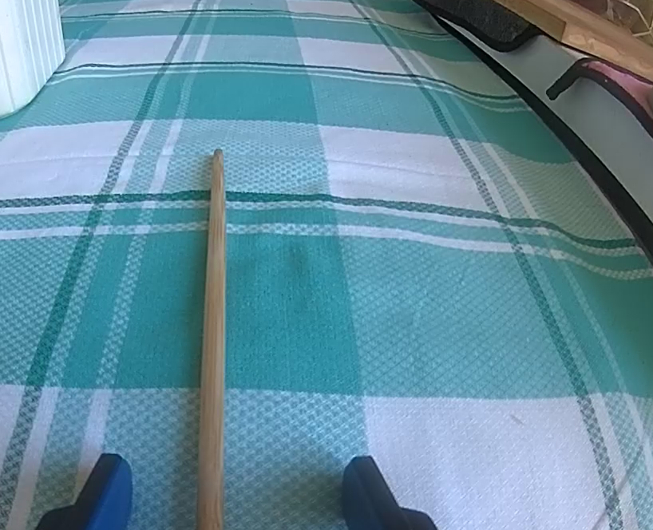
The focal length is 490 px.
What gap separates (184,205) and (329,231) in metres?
0.060

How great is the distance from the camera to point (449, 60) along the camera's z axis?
1.348 feet

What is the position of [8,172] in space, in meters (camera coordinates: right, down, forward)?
(-0.153, -0.051, 0.203)

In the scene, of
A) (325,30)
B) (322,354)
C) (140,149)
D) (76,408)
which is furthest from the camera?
(325,30)

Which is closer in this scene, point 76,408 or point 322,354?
point 76,408

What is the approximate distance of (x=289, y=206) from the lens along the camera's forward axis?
0.202 meters

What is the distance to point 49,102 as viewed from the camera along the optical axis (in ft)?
0.862

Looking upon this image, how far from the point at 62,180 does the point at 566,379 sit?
225mm

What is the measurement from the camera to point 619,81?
0.251 m

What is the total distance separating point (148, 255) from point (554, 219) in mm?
194

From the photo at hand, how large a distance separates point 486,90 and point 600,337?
25.1 cm

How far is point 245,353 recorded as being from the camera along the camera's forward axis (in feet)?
0.473

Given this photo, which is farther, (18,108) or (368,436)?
(18,108)

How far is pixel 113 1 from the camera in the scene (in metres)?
0.472

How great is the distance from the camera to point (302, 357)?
0.146m

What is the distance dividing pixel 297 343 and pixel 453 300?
0.206 feet

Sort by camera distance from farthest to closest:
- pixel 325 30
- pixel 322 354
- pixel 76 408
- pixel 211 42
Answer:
pixel 325 30 → pixel 211 42 → pixel 322 354 → pixel 76 408

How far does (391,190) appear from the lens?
0.224 meters

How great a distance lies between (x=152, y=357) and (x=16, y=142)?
0.578 feet

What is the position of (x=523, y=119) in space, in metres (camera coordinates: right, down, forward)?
(0.147, -0.109, 0.331)

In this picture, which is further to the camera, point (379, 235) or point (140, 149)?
point (140, 149)

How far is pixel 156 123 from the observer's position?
9.79 inches

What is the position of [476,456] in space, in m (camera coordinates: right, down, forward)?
(0.045, 0.053, 0.130)
